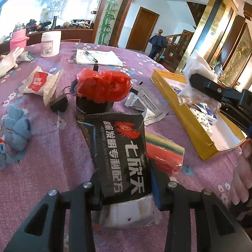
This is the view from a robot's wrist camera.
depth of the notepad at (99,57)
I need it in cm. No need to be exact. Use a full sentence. The notepad at (99,57) appears at a camera distance of 41 cm.
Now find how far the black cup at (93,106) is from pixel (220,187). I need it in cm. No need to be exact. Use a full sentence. A string stretched from pixel (220,187) to the black cup at (93,106) would measure 26 cm.
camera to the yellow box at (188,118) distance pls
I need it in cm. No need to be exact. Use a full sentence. Relative to the camera, the yellow box at (188,118) sits at a depth of 23 cm.
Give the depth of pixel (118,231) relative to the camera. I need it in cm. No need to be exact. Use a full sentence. Pixel (118,231) is at a depth of 9 cm.
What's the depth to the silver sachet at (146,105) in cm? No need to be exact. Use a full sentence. The camera's distance to the silver sachet at (146,105) comes out to 23 cm.
